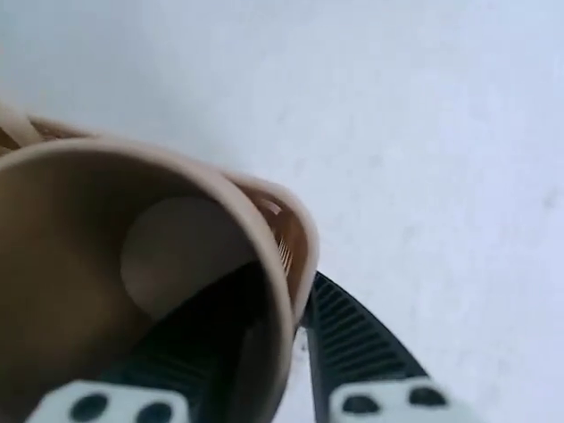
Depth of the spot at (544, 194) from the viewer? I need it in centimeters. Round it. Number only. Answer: 23
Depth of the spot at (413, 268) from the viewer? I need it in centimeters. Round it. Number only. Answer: 24
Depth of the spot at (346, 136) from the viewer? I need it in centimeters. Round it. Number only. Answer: 23
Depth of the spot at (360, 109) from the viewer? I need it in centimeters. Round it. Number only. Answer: 23
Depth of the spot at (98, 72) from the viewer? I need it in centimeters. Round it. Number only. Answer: 22
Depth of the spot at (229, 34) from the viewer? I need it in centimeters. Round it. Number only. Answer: 22
